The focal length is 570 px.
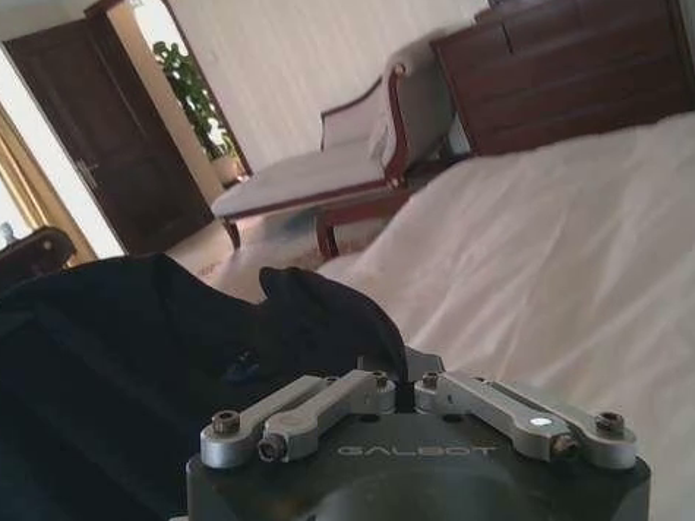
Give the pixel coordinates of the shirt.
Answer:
(129, 406)

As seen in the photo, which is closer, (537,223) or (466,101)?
(537,223)

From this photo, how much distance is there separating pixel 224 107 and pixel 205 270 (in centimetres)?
134.6

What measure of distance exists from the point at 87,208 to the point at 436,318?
4.458 metres

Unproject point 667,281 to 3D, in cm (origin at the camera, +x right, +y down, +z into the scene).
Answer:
(44.1, 2.9, 77.0)

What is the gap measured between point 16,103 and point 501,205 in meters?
4.474

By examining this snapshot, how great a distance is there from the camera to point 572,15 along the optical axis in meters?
2.533

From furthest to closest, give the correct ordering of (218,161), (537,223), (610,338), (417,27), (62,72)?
(218,161), (62,72), (417,27), (537,223), (610,338)

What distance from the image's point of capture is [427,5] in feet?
10.762

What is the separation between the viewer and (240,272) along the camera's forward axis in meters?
3.607

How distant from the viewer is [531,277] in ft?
2.994

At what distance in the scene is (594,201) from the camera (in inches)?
41.98

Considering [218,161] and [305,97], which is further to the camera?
[218,161]

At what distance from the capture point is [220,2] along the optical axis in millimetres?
3983

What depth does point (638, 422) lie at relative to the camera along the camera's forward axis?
0.581 metres

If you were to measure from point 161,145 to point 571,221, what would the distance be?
4553mm

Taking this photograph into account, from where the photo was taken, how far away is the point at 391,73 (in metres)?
2.849

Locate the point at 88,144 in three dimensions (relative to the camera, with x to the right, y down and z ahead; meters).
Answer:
(-2.062, -0.930, 4.584)
